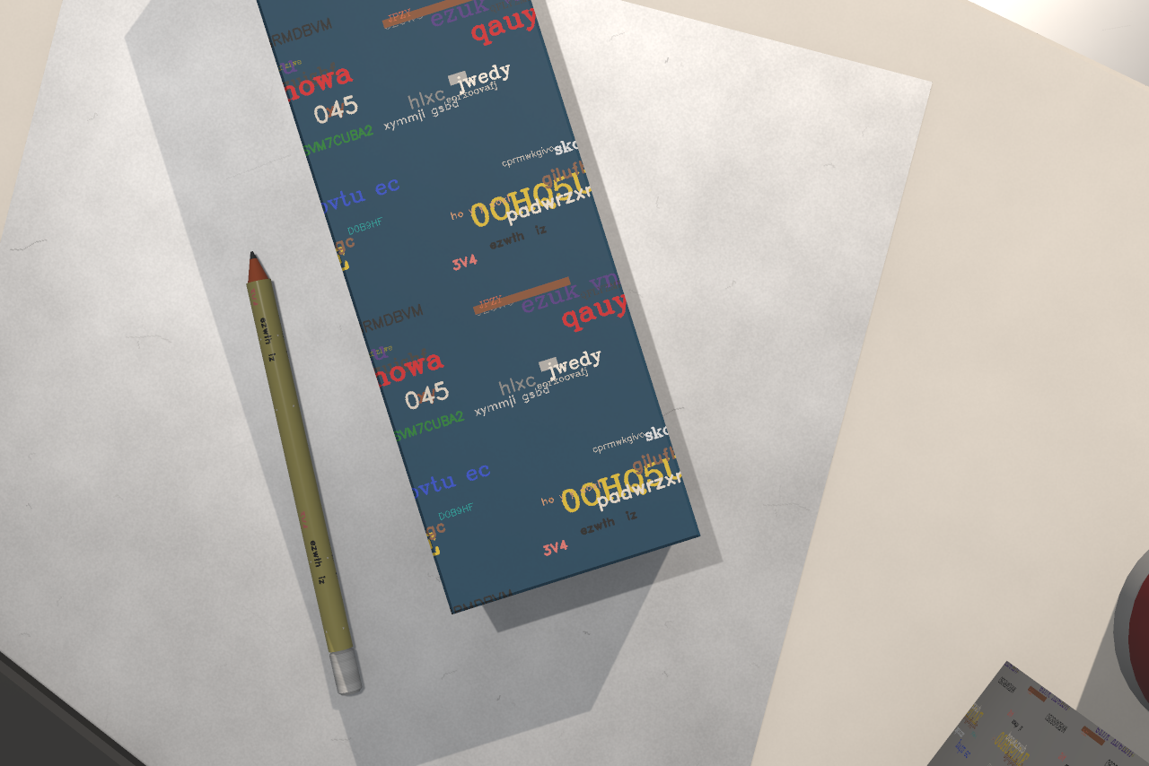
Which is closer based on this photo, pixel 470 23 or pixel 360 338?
pixel 470 23

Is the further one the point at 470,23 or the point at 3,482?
the point at 3,482

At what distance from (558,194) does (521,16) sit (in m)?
0.047

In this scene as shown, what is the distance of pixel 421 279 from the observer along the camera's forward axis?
458 millimetres

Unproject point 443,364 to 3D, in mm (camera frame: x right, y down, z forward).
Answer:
(-34, -5, 459)

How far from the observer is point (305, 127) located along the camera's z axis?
0.458 meters

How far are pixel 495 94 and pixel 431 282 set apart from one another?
0.169 feet

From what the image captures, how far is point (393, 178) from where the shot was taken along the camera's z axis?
0.458m

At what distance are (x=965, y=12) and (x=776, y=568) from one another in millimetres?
175

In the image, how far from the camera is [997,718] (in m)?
0.499

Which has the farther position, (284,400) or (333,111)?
(284,400)

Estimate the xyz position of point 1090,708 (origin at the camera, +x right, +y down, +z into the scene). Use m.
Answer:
(0.155, 0.098, 0.527)

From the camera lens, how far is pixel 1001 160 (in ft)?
1.724

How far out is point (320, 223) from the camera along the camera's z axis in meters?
0.525

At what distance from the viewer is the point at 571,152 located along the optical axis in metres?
0.458

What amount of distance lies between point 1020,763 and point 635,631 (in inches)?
4.74

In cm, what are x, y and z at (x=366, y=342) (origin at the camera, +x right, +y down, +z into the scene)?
(-5.4, -1.1, 45.9)

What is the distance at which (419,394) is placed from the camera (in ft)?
1.505

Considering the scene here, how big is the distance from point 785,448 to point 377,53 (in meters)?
0.169

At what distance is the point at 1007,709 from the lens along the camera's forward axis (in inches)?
19.57

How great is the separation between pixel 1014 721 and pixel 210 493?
0.793 ft
